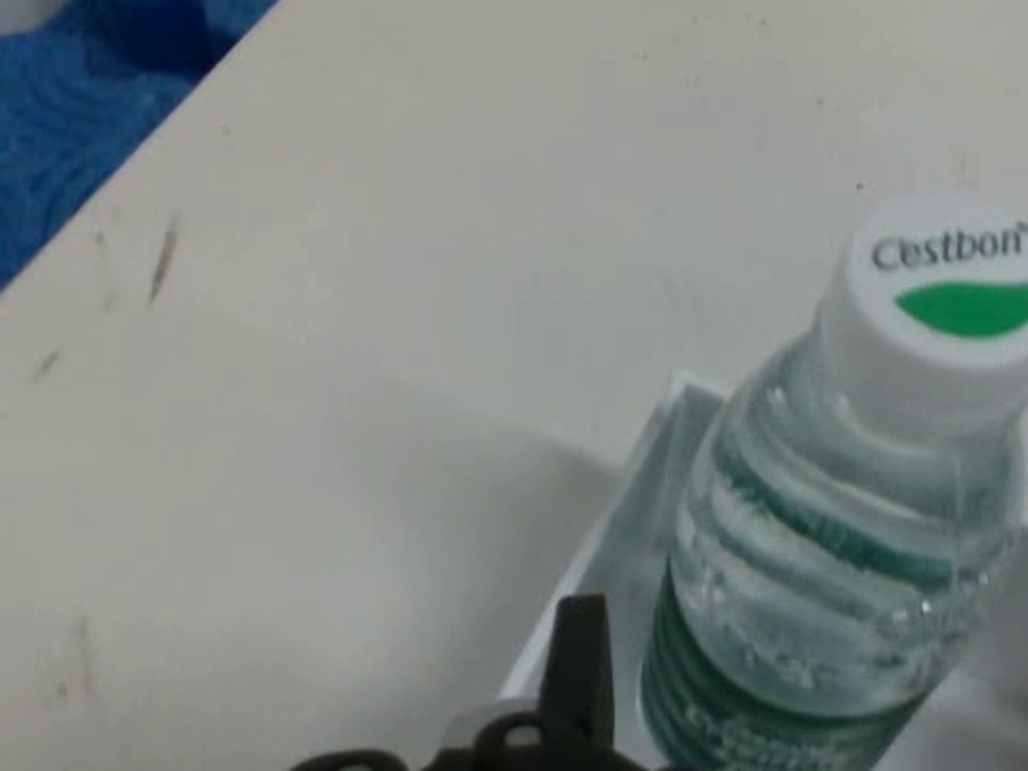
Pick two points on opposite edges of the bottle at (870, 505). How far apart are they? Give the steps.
Physical span ≈ 5.6 cm
Edges: (694, 452), (1012, 549)
Span in the image = √((1012 − 694)² + (549 − 452)²) = 332 px
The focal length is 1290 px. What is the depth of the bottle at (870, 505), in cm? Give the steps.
Depth = focal length × physical span ÷ span in the image = 1290 × 5.6 ÷ 332 = 21.8 cm
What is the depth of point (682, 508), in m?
0.235
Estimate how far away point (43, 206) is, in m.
0.450
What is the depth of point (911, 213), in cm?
17.1
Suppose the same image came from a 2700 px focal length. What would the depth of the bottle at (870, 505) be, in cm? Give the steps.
Depth = focal length × physical span ÷ span in the image = 2700 × 5.6 ÷ 332 = 45.5 cm
